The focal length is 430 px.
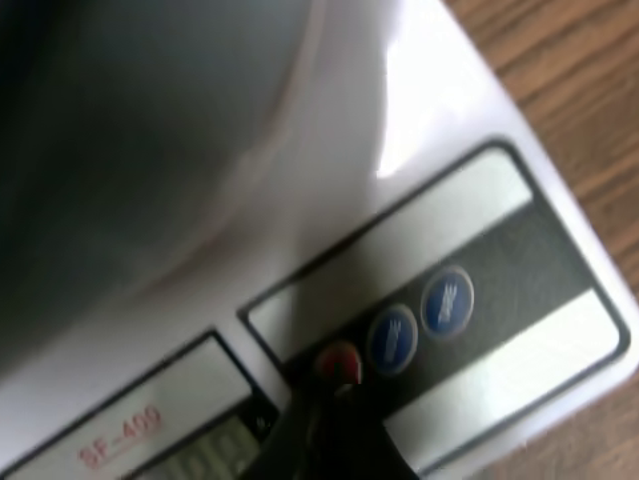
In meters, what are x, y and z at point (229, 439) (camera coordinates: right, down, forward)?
(-0.020, 0.046, 0.099)

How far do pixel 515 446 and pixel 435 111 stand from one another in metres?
0.077

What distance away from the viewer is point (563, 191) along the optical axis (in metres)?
0.087

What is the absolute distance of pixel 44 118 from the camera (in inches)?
4.09

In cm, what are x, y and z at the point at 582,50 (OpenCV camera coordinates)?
(6.5, -4.7, 10.4)

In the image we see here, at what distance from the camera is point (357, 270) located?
9.2 cm

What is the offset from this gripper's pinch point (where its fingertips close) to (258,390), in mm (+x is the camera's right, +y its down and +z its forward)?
(-16, 0, 2)

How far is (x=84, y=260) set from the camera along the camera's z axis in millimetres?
102

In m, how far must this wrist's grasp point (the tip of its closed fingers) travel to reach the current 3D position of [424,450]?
0.025

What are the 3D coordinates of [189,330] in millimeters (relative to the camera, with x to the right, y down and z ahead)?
(-29, 20, 97)

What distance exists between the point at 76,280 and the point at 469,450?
99 millimetres

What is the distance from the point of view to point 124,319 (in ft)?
0.322

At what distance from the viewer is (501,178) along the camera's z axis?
88 millimetres

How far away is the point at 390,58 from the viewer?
8.9cm

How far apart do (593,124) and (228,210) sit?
0.091 m

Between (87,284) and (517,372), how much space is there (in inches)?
3.92

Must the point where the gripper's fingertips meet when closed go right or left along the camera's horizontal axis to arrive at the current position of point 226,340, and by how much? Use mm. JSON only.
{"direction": "left", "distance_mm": 23}

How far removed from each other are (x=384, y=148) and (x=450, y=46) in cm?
2.5

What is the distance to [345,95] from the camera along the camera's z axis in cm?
9.0

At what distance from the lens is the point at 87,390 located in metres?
0.101

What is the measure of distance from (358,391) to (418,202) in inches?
1.56
